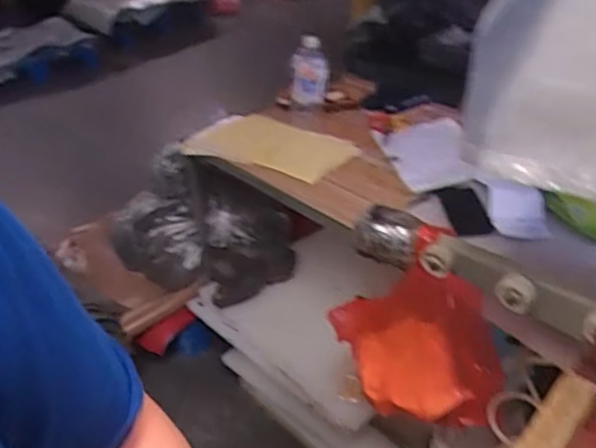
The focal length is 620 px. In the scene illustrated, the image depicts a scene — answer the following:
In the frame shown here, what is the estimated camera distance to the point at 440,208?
1188 mm

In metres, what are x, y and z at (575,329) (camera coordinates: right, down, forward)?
(0.325, 0.123, 0.731)

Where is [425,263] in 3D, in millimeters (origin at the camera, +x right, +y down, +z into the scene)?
(172, 53, 842)

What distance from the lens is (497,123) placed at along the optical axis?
540 mm

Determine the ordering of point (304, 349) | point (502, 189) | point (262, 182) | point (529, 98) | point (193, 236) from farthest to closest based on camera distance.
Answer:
1. point (193, 236)
2. point (304, 349)
3. point (262, 182)
4. point (502, 189)
5. point (529, 98)

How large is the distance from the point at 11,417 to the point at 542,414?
0.443m

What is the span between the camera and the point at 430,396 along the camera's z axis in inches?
38.52

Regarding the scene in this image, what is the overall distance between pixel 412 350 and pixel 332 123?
672 mm

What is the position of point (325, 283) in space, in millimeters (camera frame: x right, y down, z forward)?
(82, 178, 1859)

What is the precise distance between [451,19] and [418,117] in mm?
1276

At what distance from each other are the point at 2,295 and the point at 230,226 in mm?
1434

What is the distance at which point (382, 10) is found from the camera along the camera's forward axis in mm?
2711

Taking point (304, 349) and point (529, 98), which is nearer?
point (529, 98)

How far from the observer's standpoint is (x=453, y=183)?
1.251 metres

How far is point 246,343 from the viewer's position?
1.524 m

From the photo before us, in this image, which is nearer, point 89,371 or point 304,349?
point 89,371

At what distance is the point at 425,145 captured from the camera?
139.5cm

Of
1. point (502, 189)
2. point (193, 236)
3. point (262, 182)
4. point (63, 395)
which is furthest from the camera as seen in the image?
point (193, 236)

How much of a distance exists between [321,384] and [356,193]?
445mm

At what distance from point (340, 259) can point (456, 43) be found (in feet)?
4.561

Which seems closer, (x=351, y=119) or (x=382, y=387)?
(x=382, y=387)

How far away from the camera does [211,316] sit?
1.606 meters

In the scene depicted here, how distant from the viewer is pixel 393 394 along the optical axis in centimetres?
101.2
